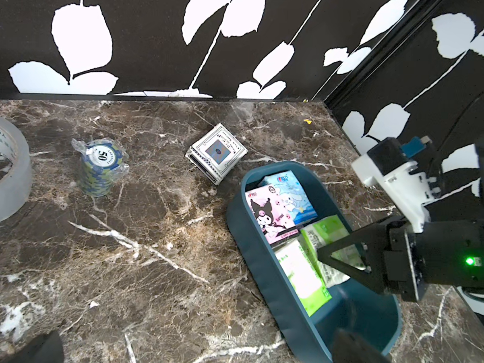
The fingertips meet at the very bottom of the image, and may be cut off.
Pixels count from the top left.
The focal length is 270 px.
The forward offset of the pink pack at (x=267, y=205) from the gripper's fingertips along the approach axis is 239mm.
Along the gripper's pointing direction, the blue pack at (x=291, y=191) lies ahead of the fingertips by 279mm.
The left/right displacement of the blue pack at (x=291, y=191) relative to the tool tip is 125mm right.
